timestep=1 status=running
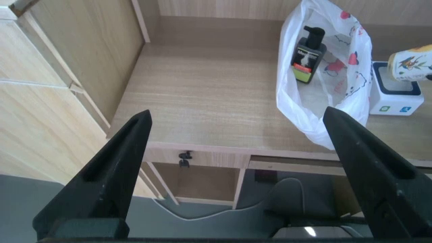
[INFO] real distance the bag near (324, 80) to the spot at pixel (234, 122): 10.1 inches
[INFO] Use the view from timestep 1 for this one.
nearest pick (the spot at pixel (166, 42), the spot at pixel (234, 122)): the spot at pixel (234, 122)
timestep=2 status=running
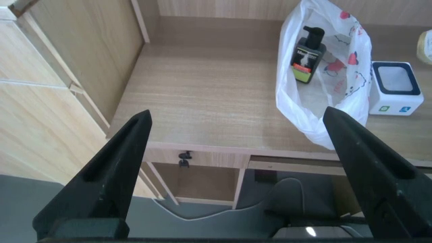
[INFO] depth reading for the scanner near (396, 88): 18.0 inches
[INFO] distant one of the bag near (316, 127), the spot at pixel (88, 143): the spot at pixel (88, 143)
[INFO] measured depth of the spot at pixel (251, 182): 43.4 inches
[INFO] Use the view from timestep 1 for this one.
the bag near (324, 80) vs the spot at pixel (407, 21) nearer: the bag near (324, 80)
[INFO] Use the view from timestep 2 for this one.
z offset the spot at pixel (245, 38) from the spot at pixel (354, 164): 21.4 inches
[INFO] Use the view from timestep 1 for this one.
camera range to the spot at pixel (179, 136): 18.3 inches
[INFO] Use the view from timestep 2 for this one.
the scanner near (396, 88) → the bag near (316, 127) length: 9.3 inches
